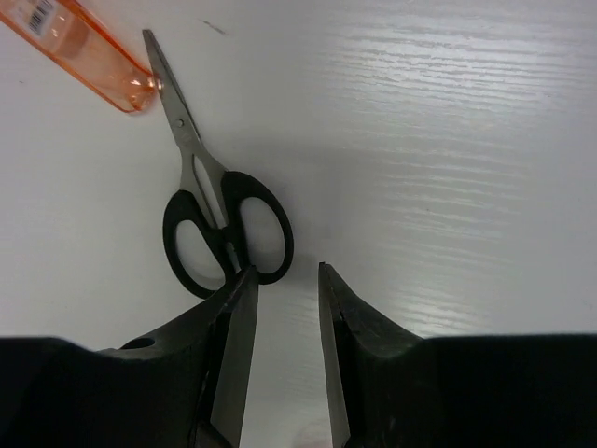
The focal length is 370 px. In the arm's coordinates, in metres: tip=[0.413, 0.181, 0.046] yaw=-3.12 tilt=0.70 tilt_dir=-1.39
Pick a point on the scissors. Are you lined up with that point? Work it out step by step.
Scissors: at (233, 187)
Spot straight below the gripper: (294, 262)
Error right in the image ≈ -0.025 m
Error up in the image ≈ 0.035 m
Image right, in the arm's axes = (cos(yaw), sin(yaw)) = (cos(-3.12), sin(-3.12)) = (-1.000, -0.022)
Image up, in the arm's axes = (-sin(yaw), cos(yaw)) = (0.022, -1.000)
Move = error right × image right + error up × image up = -0.025 × (-1.000, -0.022) + 0.035 × (0.022, -1.000) = (0.026, -0.034) m
Target = tip + move = (0.413, 0.181) + (0.026, -0.034) = (0.439, 0.147) m
Length of the move = √(0.026² + (-0.034)²) = 0.043 m
Lined up (within 0.02 m)? 0.043 ≥ 0.02, so no
